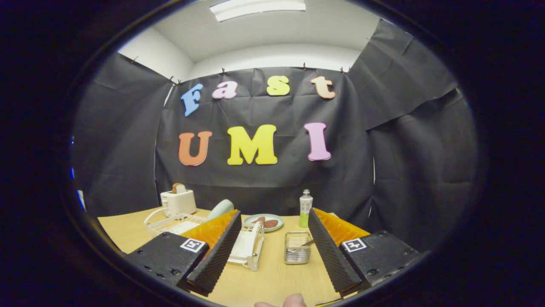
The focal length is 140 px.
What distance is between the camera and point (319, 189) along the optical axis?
82.6cm

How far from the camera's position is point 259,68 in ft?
3.214

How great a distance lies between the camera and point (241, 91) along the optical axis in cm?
93.7

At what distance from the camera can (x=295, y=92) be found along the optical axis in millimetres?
941

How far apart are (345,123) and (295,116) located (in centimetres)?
37.2

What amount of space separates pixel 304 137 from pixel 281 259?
2.583 feet

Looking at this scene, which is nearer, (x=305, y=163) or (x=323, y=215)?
(x=323, y=215)

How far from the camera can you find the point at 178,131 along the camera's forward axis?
2.879 ft

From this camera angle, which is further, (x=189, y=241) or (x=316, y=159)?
(x=316, y=159)

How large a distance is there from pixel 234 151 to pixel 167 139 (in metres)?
0.621

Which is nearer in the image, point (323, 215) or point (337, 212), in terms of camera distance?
point (323, 215)

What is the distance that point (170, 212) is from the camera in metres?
0.465

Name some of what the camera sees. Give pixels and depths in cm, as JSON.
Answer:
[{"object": "basket", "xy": [297, 247], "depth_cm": 26.2}]

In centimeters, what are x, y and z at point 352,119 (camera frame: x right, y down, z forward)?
(56.1, -31.7, 86.7)

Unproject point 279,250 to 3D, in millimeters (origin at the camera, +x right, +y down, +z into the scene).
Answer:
(9, 343, 340)

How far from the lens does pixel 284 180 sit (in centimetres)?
83.5

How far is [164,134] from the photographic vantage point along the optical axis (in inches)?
32.81

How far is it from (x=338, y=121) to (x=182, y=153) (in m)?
1.168
